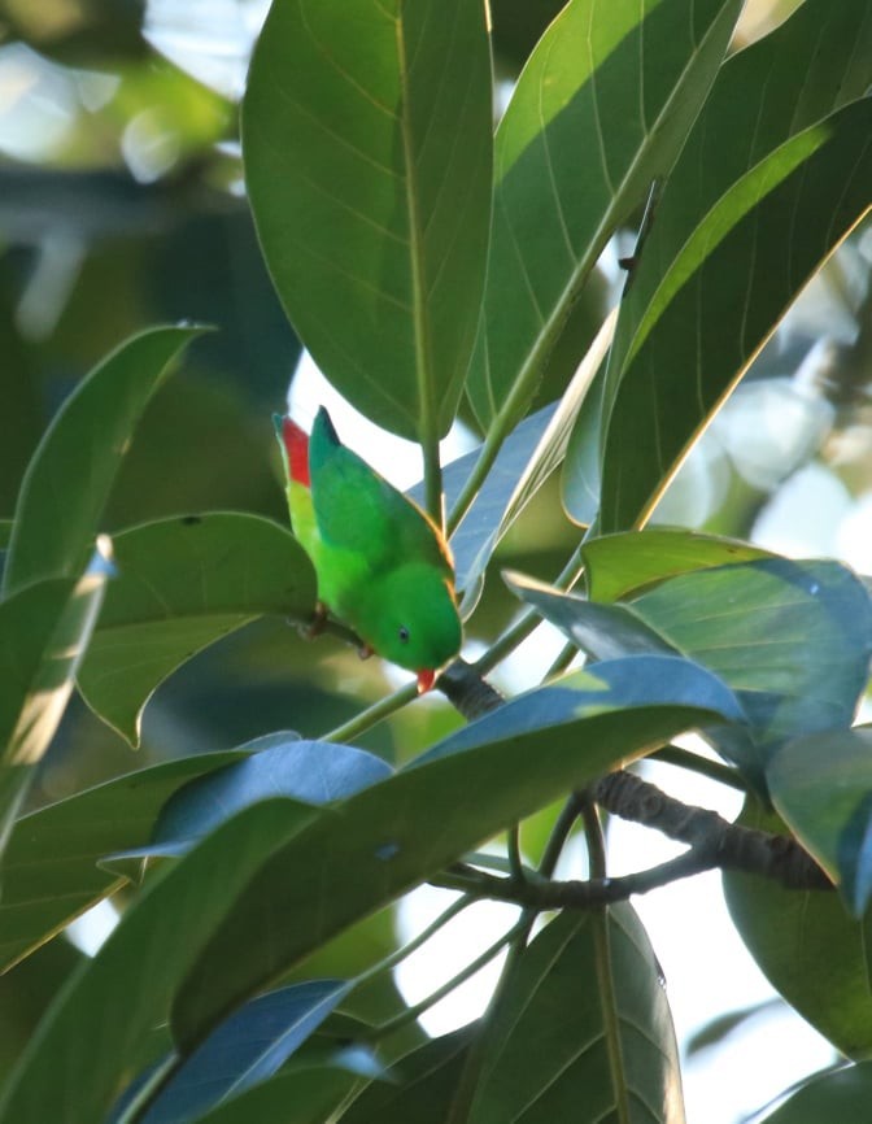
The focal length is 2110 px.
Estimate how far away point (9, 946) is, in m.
1.044
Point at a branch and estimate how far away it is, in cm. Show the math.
Pixel: (711, 832)
Edge pixels: (594, 785), (831, 884)
Size in the image = sqrt((831 - 594)**2 + (884 - 785)**2) = 257 px
Actual size ~ 11.1 cm
Distance = focal length * actual size / size in the image = 2110 * 11.1 / 257 = 91.1 cm
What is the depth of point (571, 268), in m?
1.106
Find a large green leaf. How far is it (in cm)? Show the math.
Pixel: (443, 817)
Edge pixels: (174, 1015), (692, 665)
Size in the image = sqrt((692 - 174)**2 + (1015 - 665)**2) = 625 px
Actual size ~ 23.7 cm
Distance = focal length * actual size / size in the image = 2110 * 23.7 / 625 = 80.0 cm
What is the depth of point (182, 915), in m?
0.799
